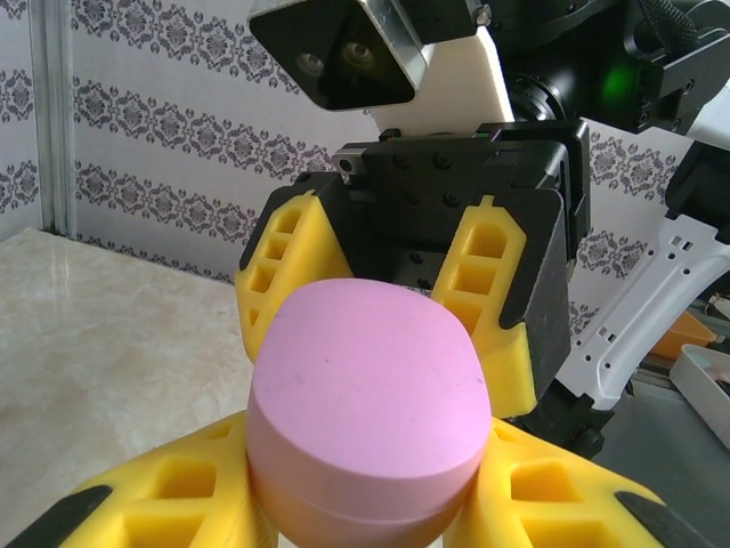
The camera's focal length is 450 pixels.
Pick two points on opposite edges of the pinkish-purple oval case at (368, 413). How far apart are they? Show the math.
Physical span ~ 3.8 cm
Endpoints: (248, 413), (489, 413)
Span in pixels = 489 - 248 = 241 px
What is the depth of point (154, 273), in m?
0.704
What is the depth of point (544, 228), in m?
0.115
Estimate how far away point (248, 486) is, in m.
0.065
